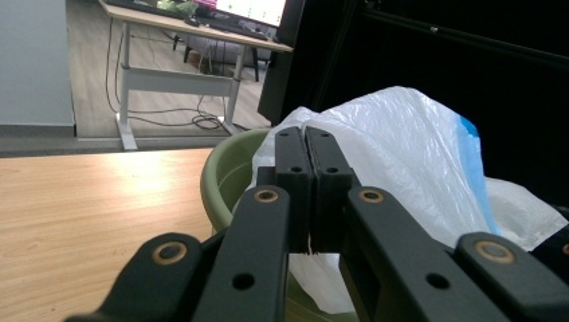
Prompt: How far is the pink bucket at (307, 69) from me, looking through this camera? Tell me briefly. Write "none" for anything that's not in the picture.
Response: none

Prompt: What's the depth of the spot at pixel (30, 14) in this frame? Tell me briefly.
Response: The depth of the spot at pixel (30, 14) is 1.26 m.

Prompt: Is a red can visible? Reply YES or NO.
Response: NO

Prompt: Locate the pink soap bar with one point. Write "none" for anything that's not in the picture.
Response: none

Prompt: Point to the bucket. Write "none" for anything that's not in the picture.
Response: (228, 175)

